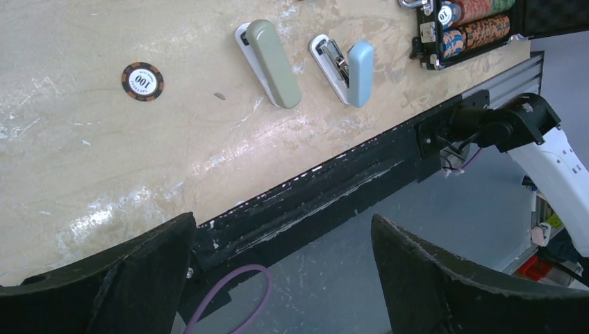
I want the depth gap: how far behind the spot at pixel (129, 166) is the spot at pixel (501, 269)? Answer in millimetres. 502
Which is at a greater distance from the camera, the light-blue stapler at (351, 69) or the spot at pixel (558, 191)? spot at pixel (558, 191)
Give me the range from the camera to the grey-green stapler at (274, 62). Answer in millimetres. 327
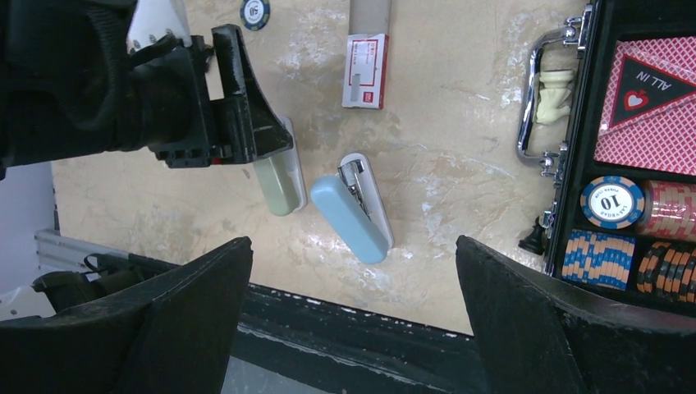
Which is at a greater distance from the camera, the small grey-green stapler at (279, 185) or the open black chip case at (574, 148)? small grey-green stapler
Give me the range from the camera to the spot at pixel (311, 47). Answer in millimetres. 373
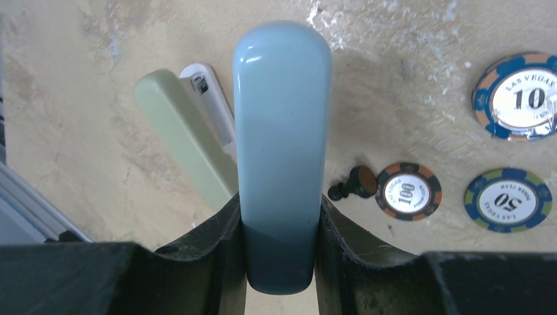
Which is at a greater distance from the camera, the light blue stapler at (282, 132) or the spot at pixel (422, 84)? spot at pixel (422, 84)
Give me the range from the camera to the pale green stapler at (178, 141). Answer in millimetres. 179
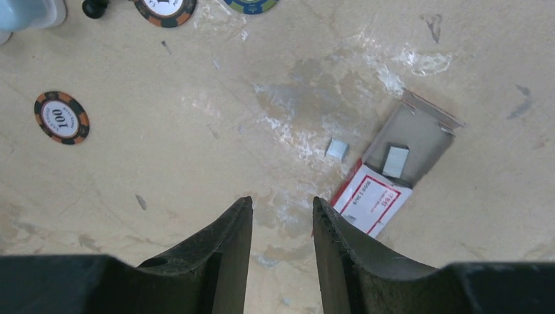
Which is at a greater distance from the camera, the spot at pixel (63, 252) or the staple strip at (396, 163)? spot at pixel (63, 252)
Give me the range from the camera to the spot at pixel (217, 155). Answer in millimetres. 222
